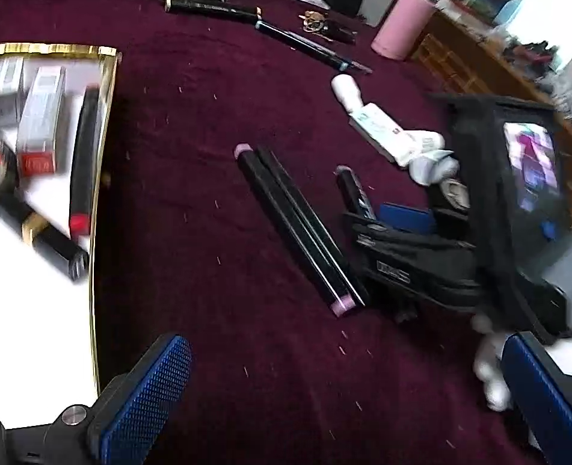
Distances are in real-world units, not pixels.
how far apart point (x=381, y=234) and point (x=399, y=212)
7.9 cm
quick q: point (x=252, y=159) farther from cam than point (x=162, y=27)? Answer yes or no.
no
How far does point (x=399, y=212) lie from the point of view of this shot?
28.6 cm
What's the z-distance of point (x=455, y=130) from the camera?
15.1 cm
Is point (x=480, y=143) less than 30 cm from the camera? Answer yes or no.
yes
